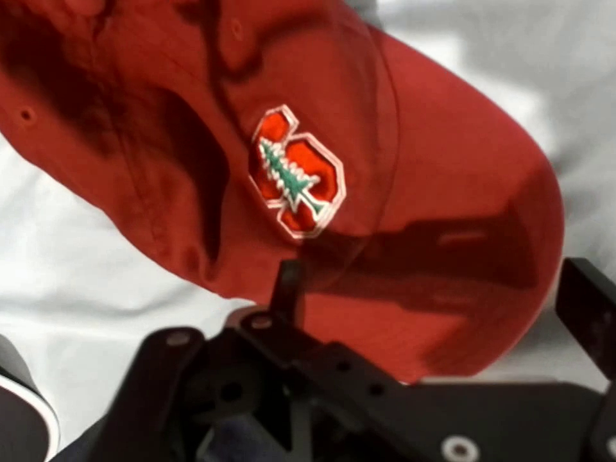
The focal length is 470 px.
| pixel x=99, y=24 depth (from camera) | 192 mm |
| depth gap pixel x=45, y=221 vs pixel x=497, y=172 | 103 mm |
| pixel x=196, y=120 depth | 205 mm |
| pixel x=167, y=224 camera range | 191 mm |
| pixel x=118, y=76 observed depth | 197 mm |
